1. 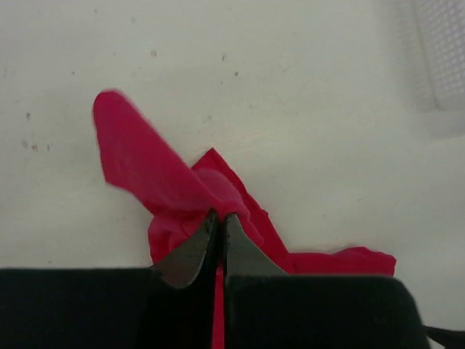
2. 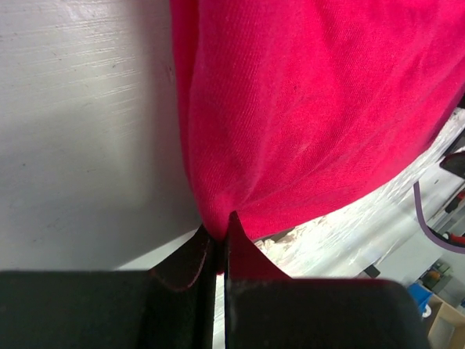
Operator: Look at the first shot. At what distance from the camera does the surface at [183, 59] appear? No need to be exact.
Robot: 0.39 m
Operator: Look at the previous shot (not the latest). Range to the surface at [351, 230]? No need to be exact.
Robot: 0.44 m
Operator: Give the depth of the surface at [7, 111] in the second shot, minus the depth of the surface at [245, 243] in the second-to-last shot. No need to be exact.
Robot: -0.04 m
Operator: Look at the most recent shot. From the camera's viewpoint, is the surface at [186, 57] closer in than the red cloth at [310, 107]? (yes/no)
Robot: yes
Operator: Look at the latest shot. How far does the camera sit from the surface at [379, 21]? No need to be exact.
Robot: 0.11 m
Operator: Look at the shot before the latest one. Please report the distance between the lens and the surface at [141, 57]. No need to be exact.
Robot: 0.38 m
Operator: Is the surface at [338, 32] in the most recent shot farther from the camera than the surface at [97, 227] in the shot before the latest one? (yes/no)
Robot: no
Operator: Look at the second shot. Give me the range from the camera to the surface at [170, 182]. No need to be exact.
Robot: 0.11 m
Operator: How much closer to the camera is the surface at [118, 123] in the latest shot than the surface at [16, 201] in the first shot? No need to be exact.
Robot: 0.26 m
